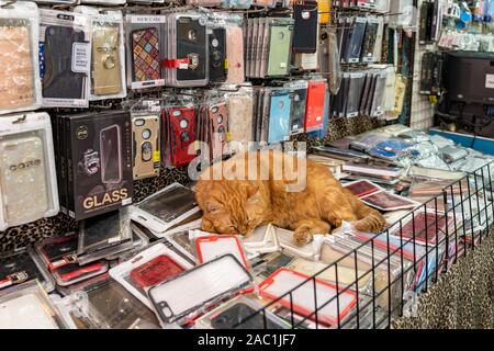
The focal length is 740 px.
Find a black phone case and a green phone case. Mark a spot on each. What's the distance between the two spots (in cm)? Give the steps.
Black phone case: pixel (62, 64), depth ≈ 139.7 cm
Green phone case: pixel (279, 49), depth ≈ 188.4 cm
Offset across the image ≈ 44.7 cm
Depth offset = 188.4 - 139.7 = 48.7 cm
Total distance = √(offset across the image² + depth offset²) = √(44.7² + 48.7²) = 66.1 cm
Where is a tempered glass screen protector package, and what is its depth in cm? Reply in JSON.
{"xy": [98, 162], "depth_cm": 146.0}
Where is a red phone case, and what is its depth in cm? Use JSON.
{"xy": [156, 271], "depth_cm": 141.1}
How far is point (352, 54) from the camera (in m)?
2.251
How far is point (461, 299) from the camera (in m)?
1.585
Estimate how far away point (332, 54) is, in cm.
214.0
